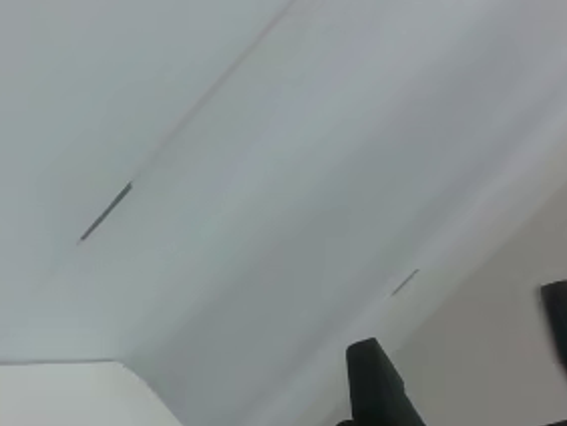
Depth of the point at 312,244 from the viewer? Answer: Approximately 979 mm
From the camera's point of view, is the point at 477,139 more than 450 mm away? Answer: Yep
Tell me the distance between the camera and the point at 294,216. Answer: Approximately 890 mm
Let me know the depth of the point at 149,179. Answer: Approximately 660 mm
